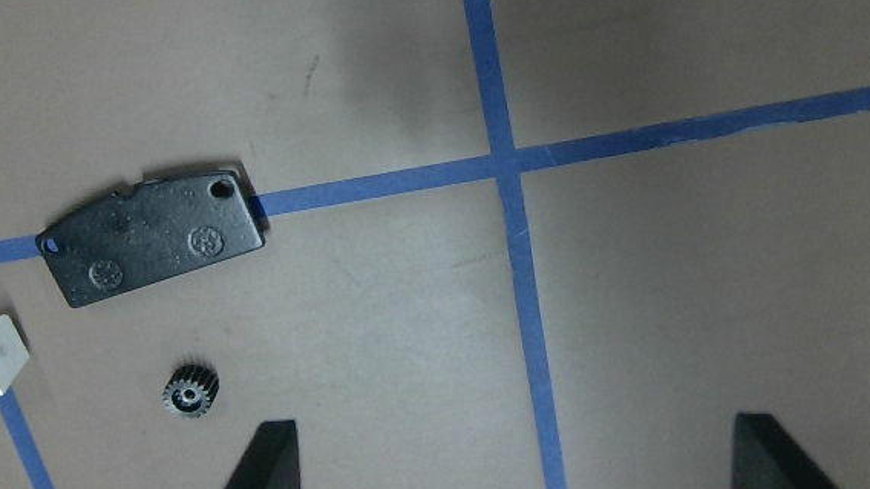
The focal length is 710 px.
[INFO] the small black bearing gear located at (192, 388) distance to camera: 12 in
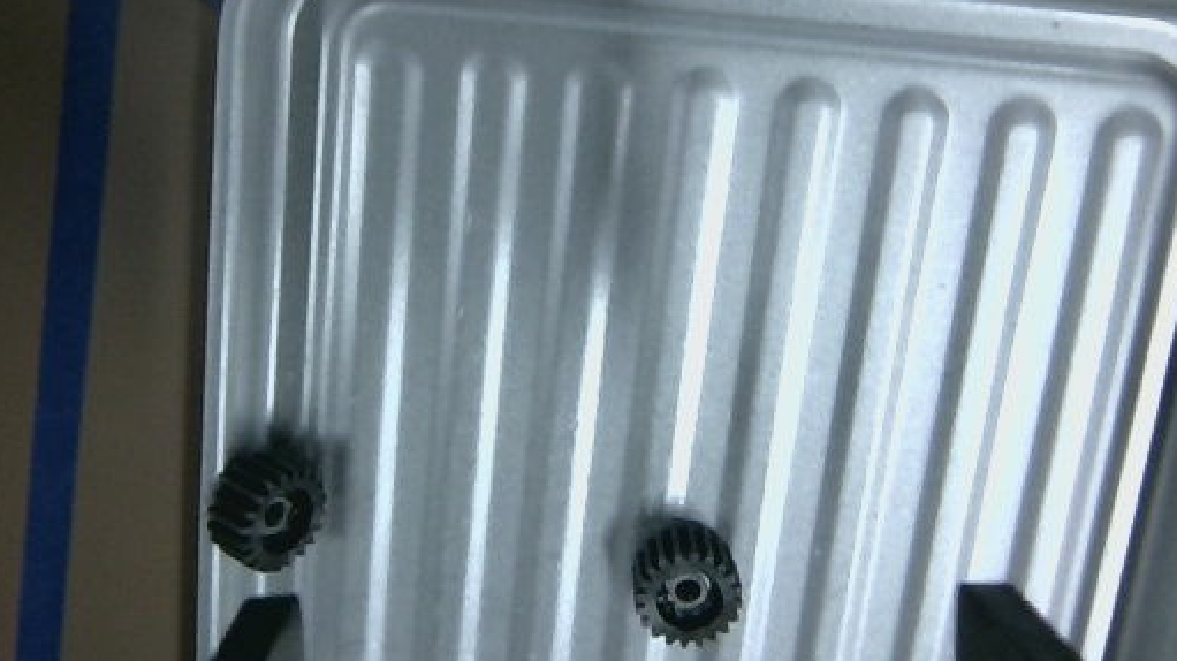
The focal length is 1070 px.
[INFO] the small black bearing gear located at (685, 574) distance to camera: 9 in
